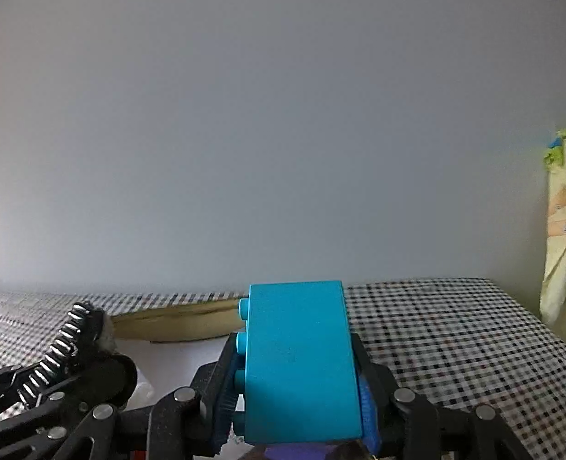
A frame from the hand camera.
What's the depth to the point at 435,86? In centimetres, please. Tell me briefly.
Roughly 31.3 centimetres from the viewpoint.
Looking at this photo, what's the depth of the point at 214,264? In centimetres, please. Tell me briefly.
That's 37.0 centimetres.
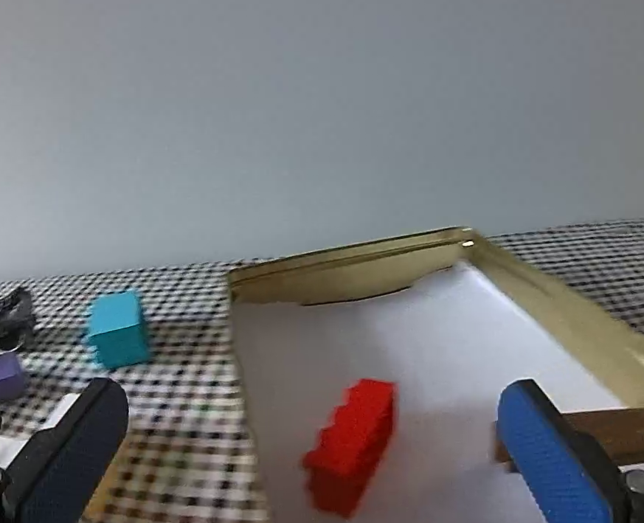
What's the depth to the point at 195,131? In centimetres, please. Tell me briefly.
Roughly 43.4 centimetres from the viewpoint.
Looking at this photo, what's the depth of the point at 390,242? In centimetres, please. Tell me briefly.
That's 34.5 centimetres.
